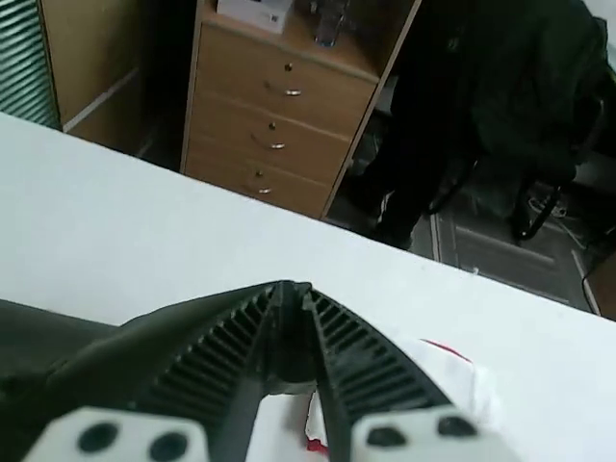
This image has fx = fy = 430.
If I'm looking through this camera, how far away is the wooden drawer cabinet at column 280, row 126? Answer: Around 137.2 centimeters
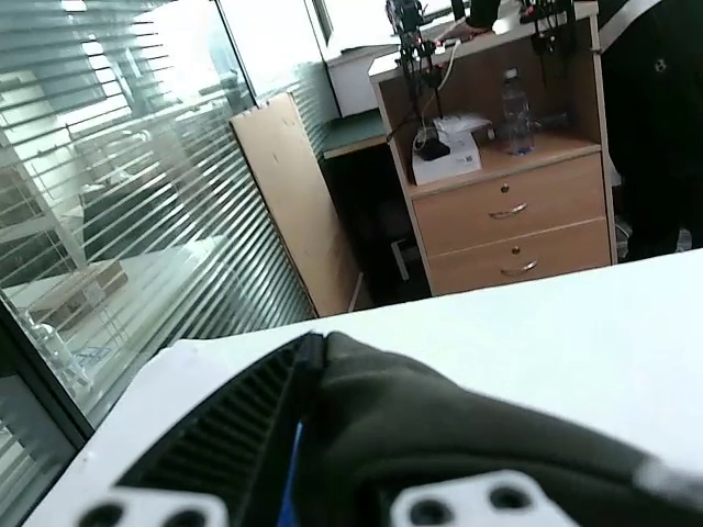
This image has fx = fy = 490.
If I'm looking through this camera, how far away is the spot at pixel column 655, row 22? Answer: Around 123.4 centimeters
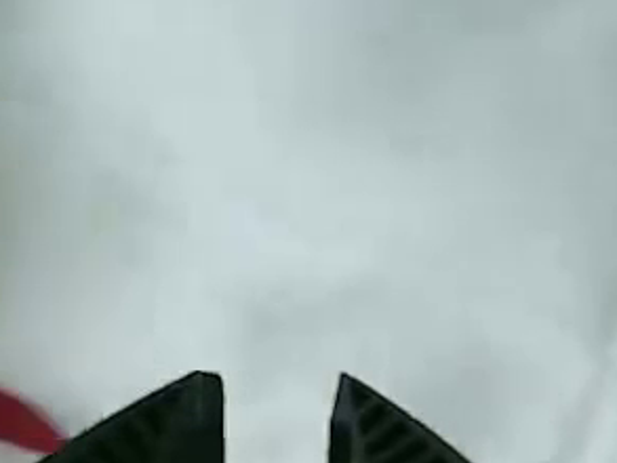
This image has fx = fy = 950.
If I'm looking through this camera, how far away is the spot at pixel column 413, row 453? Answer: Around 11.5 centimeters
